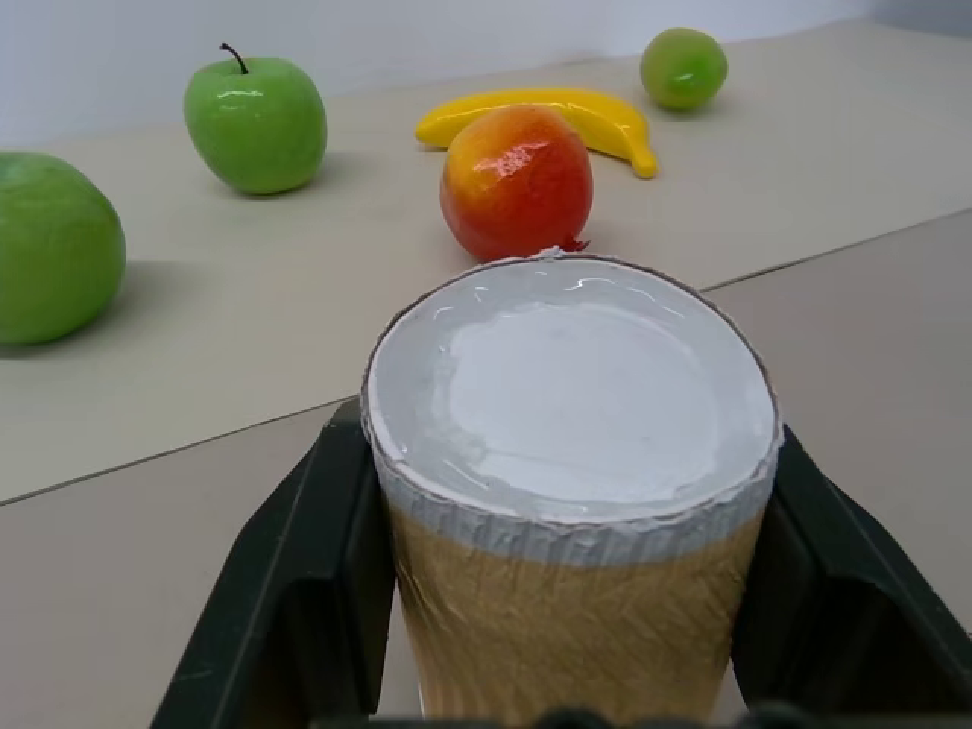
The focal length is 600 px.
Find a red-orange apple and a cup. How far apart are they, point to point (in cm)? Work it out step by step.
Red-orange apple: pixel (518, 183), depth ≈ 24.2 cm
Cup: pixel (574, 429), depth ≈ 6.8 cm
Gap in the image plane ≈ 8.1 cm
Depth gap = 24.2 - 6.8 = 17.4 cm
Distance = sqrt(gap in the image plane^2 + depth gap^2) = sqrt(8.1^2 + 17.4^2) = 19.2 cm
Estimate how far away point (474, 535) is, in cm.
6.0
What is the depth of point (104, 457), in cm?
19.1
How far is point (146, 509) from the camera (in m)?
0.17
